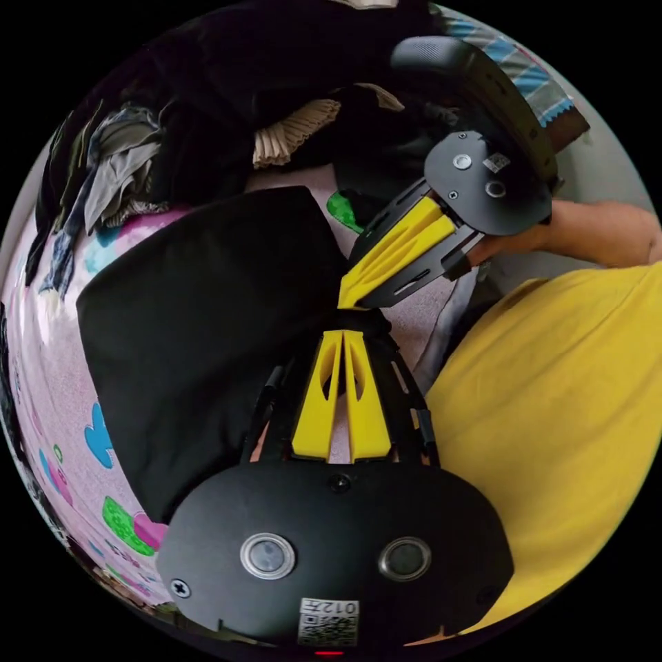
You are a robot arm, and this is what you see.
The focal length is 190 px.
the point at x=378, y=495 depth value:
0.043 m
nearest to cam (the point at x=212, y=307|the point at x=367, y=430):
the point at x=367, y=430
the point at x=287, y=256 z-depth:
0.220 m
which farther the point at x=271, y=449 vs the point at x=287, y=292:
the point at x=287, y=292
